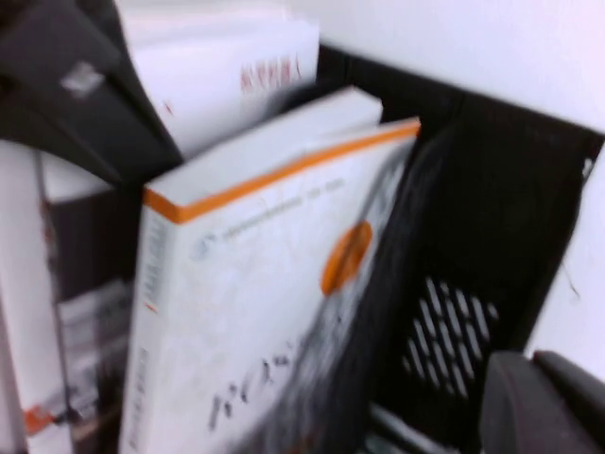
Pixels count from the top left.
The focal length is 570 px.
Input: How far away from the viewer does point 517,71 sit? [cm] Return JSON.
Output: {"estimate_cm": 35.1}
Input: Point 600,74 vs point 13,416: how much deeper into the scene is the first? [cm] Return JSON.
Output: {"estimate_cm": 5.0}
Input: If I'm looking through this camera, how far away is point 110,432? [cm] Return JSON.
Output: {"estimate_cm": 32.7}
Input: Give me the depth of point 475,325. [cm] Return JSON.
Output: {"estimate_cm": 40.0}
Input: Range to point 592,214? [cm] Return JSON.
Output: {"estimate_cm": 34.9}
Input: How far is it from point 13,416 over to point 592,214? [cm] Return JSON.
Output: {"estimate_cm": 33.9}
Input: How far into the scene is point 343,34, counting from the camera? [cm] Return JSON.
Output: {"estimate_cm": 40.6}
